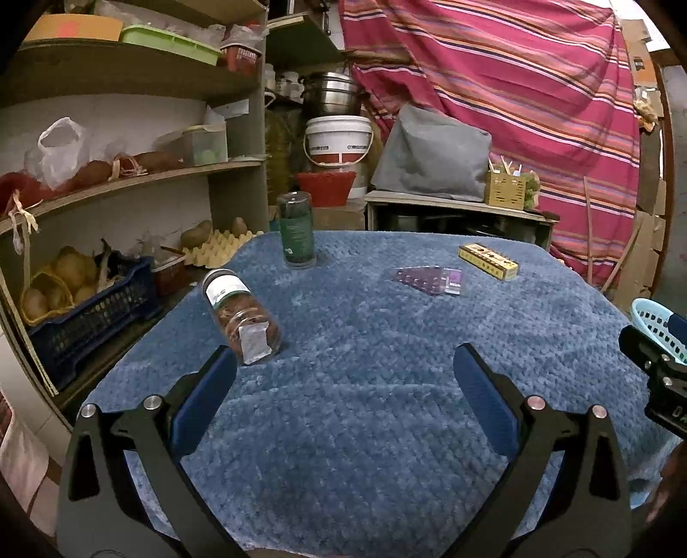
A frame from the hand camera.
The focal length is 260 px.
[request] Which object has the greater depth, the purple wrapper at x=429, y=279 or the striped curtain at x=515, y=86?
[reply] the striped curtain
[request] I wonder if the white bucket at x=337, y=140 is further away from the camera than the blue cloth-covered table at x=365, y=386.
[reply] yes
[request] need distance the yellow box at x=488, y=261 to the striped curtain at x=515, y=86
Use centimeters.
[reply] about 120.7 centimeters
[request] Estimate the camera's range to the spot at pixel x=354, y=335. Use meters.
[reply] about 0.289 meters
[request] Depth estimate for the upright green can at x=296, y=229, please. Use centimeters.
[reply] about 42.8 centimeters
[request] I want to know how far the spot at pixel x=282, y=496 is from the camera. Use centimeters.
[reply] about 12.4 centimeters
